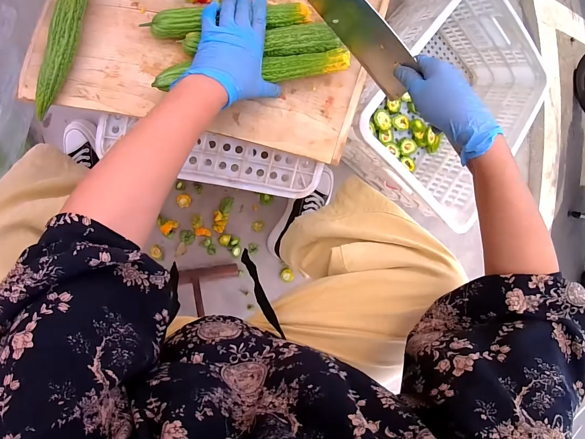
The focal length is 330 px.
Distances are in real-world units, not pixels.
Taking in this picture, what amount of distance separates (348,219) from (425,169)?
370mm

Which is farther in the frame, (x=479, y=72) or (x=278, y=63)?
(x=479, y=72)

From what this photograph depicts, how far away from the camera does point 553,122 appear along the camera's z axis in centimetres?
103.0

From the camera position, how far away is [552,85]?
38.83 inches

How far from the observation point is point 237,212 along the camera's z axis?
0.834m

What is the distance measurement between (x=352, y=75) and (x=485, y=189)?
0.883 ft

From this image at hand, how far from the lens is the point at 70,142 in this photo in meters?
0.666

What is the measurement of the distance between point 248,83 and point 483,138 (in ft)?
0.840

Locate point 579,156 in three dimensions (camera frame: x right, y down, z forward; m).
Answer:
(1.412, -0.362, 1.161)

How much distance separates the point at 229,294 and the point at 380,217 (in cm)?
48.1

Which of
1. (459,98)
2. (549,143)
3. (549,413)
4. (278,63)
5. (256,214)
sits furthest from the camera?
(549,143)

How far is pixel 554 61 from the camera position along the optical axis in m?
0.958

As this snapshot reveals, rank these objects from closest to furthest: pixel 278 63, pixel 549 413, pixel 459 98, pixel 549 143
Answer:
pixel 549 413, pixel 459 98, pixel 278 63, pixel 549 143

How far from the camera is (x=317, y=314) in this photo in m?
0.456

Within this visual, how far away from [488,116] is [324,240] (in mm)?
441

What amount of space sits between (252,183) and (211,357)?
10.62 inches

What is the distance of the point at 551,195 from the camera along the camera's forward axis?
1.149 metres

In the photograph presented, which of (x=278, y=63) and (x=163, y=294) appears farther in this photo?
(x=278, y=63)

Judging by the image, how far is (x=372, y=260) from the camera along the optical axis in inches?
19.27

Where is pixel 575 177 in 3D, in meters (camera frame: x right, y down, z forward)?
(1.405, -0.259, 1.193)

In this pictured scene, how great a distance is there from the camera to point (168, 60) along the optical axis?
1.270ft

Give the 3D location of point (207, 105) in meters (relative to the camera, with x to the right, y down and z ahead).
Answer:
(-0.087, -0.116, 0.314)

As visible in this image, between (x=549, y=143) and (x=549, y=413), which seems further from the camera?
(x=549, y=143)
